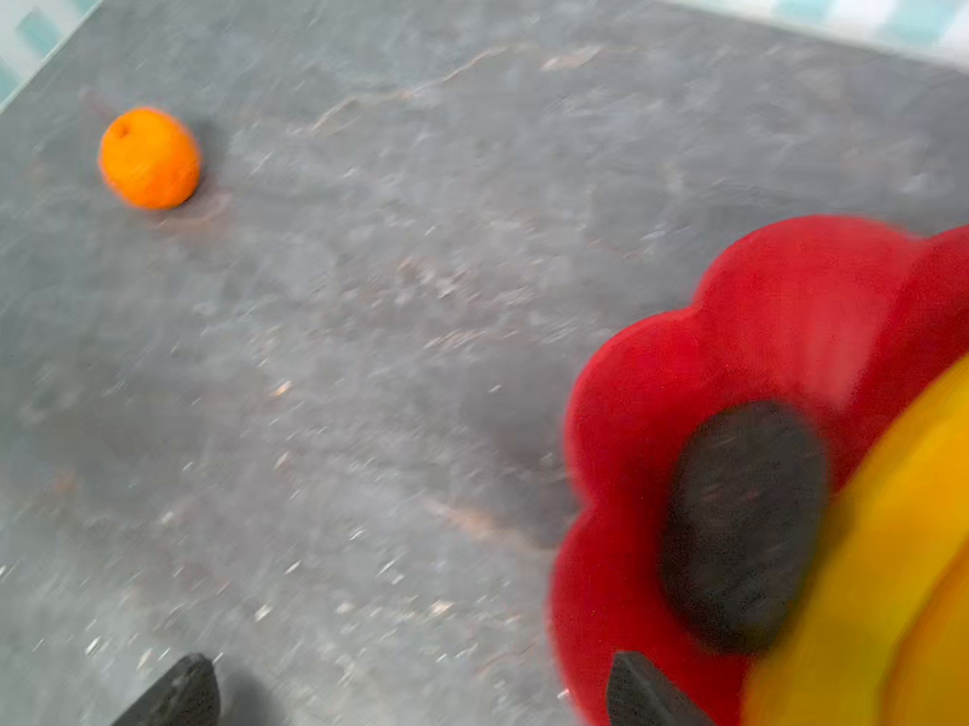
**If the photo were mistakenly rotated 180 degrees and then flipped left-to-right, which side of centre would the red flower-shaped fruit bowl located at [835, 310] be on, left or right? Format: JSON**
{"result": "right"}

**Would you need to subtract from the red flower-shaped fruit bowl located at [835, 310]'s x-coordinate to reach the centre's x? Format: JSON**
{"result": "yes"}

